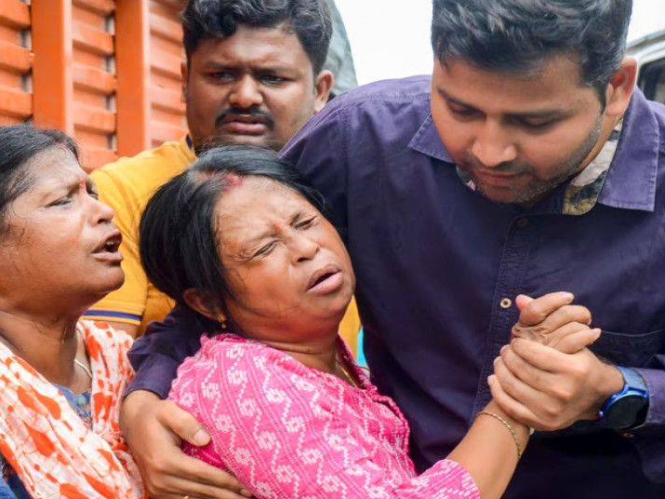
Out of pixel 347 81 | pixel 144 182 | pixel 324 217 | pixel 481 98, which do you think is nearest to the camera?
pixel 481 98

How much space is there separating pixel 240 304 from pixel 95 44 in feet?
9.85

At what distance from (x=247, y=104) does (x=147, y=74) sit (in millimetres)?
1964

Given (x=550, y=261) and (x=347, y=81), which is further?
(x=347, y=81)

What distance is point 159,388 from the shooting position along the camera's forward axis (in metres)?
2.24

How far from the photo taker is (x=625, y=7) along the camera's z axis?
2.04 metres

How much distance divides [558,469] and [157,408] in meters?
0.77

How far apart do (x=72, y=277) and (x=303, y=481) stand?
636mm

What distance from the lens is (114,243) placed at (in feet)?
7.53

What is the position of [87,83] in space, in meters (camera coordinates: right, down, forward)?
(-1.03, -0.70, 4.81)

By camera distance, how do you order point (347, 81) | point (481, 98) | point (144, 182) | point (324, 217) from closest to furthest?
1. point (481, 98)
2. point (324, 217)
3. point (144, 182)
4. point (347, 81)

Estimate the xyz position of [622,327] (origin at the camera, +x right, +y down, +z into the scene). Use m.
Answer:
(0.54, 0.15, 2.16)

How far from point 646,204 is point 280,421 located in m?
0.78

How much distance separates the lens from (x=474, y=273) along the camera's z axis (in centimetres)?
222

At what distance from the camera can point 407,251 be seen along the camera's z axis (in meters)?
2.30

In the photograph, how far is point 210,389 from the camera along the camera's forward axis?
6.79 feet

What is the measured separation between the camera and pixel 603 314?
2157mm

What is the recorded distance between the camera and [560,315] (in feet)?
6.46

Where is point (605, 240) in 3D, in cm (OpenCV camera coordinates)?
(51, -2, 216)

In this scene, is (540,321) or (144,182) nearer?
(540,321)

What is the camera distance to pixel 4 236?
2195 millimetres

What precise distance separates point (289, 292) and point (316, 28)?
4.94 feet

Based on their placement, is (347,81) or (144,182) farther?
(347,81)
